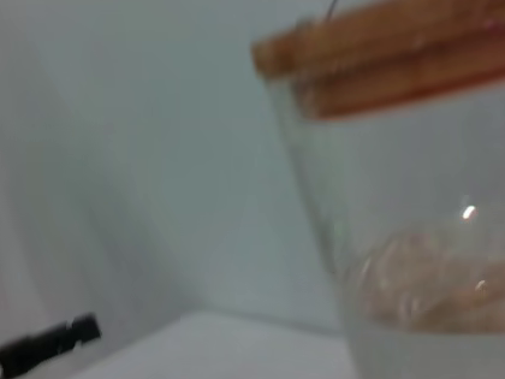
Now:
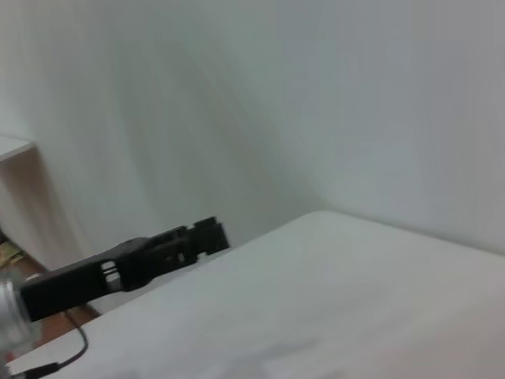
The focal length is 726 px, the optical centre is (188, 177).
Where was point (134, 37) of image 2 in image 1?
[27, 157]
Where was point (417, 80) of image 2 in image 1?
[267, 191]
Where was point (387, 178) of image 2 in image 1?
[251, 278]
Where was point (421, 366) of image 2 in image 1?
out of view
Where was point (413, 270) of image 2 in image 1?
[273, 358]
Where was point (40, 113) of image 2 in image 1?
out of view
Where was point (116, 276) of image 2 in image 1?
out of view
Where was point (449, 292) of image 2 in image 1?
[301, 375]
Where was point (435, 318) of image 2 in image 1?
out of view
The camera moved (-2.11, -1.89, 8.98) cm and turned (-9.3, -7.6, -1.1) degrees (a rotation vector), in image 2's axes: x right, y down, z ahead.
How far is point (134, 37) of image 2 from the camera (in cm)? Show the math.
In image 1: (27, 157)
Lens distortion: small
Corrected for the turn = (27, 157) rotated by (9.3, 7.6, 1.1) degrees = (125, 37)
Shift in x = 125 - 134 = -9 px, too small to triangulate
Estimated depth ≈ 114.7 cm
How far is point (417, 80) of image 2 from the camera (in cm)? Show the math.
In image 1: (267, 191)
Lens distortion: small
Corrected for the turn = (267, 191) rotated by (9.3, 7.6, 1.1) degrees = (369, 74)
Shift in x = 369 - 417 = -48 px
Pixels from centre = 369 - 188 = 181 px
Depth = (focal length * move right - pixels from centre * move ahead) / shift = (726 * (-2.11) - 181 * 8.98) / (-48) = (-1531.86 - 1625.38) / (-48) = -3157.24 / (-48) = 65.8 cm
